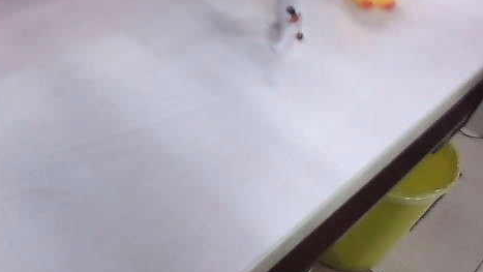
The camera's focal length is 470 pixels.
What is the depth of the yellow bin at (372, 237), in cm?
94.0
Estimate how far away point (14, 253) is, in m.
0.192
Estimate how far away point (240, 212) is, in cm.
21.2
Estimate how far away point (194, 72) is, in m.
0.275
